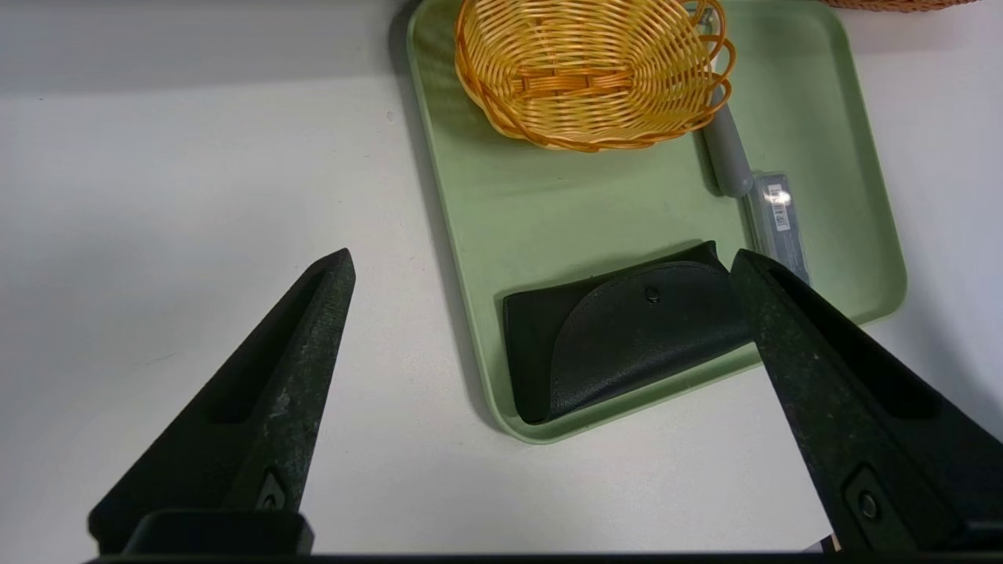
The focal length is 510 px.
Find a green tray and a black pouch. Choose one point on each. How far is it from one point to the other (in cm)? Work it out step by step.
Green tray: at (562, 216), depth: about 31.5 cm
Black pouch: at (611, 331), depth: about 27.8 cm
Difference across the image: about 7.1 cm
Depth difference = 31.5 - 27.8 = 3.7 cm
Total distance = sqrt(difference across the image^2 + depth difference^2) = sqrt(7.1^2 + 3.7^2) = 8.0 cm
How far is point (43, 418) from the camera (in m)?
0.218
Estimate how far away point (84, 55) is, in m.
0.238
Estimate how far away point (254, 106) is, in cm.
26.1
